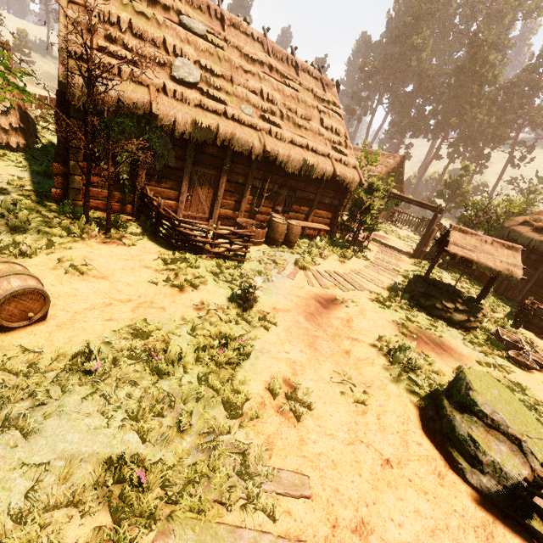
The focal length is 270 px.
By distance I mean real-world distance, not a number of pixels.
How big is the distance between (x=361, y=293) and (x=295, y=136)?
278 inches

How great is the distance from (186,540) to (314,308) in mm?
5474

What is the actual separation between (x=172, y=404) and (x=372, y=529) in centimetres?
275

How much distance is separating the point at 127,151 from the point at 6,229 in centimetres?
377

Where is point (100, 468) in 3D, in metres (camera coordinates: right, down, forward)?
(-1.64, 1.89, 2.60)

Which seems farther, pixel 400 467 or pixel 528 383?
pixel 528 383

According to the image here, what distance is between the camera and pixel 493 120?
1783 inches

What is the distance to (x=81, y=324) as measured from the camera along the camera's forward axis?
4.28 meters

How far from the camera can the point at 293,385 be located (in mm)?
4578

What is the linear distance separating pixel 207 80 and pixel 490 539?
12497 millimetres

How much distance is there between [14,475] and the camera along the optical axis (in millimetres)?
2371

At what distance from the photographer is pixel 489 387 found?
14.3 ft

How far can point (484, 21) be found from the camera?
53.6m

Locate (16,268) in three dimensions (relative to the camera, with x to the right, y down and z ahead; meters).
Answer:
(-3.67, -0.04, 3.91)

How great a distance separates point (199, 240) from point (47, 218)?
161 inches

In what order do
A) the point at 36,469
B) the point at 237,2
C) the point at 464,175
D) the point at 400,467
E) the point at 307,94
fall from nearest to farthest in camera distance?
the point at 36,469 → the point at 400,467 → the point at 307,94 → the point at 464,175 → the point at 237,2

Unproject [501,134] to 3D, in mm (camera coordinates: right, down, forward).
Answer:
(38092, -22742, 45062)

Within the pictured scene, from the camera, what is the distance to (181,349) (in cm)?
413

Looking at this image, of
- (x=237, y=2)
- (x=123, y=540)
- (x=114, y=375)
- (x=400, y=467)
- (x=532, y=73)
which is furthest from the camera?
(x=237, y=2)

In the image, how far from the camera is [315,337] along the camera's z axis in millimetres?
6098

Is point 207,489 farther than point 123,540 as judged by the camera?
Yes

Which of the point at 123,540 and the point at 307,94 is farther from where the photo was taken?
the point at 307,94

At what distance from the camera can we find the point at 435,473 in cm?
382
